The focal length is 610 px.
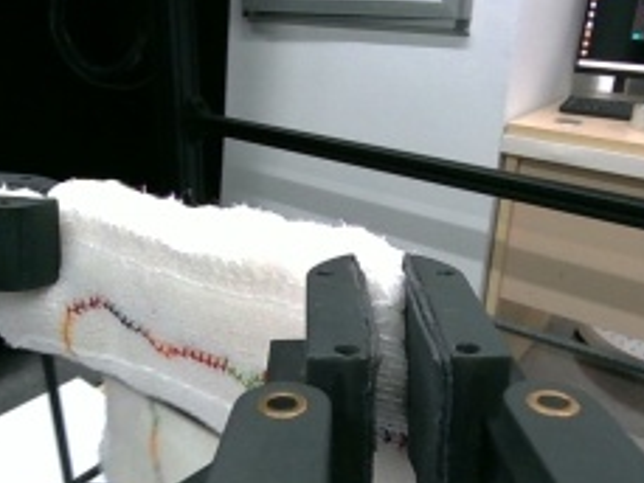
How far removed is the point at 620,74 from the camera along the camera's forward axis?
1524 mm

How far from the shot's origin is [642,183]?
1.164 m

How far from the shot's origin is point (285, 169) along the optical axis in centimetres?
172.1

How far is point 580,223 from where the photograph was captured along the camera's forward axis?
1.310 metres

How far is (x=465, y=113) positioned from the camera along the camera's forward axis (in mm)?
1336

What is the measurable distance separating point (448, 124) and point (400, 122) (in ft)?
0.398

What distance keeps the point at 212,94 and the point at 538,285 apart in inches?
34.25

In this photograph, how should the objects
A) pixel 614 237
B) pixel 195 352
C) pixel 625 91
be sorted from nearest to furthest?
pixel 195 352 < pixel 614 237 < pixel 625 91

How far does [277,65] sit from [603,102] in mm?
806

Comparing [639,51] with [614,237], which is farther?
[639,51]

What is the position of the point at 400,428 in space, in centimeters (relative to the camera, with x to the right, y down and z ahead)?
(1.3, 3.1, 10.1)

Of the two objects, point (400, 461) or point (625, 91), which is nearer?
point (400, 461)

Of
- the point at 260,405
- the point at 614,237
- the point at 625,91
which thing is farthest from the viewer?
the point at 625,91

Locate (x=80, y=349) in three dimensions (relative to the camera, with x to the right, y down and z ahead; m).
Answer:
(-0.066, 0.030, 0.165)

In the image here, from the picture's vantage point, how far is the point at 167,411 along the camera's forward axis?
0.518ft

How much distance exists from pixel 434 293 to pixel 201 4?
4.563 ft

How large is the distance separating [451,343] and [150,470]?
117mm

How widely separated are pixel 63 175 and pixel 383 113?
77.4 centimetres

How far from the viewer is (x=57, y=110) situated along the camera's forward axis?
4.599ft

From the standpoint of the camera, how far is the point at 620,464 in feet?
0.189

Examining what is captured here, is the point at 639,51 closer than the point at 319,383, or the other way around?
the point at 319,383

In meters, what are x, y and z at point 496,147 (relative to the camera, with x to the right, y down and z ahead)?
(0.373, -0.201, 1.314)

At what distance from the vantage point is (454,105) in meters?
1.345
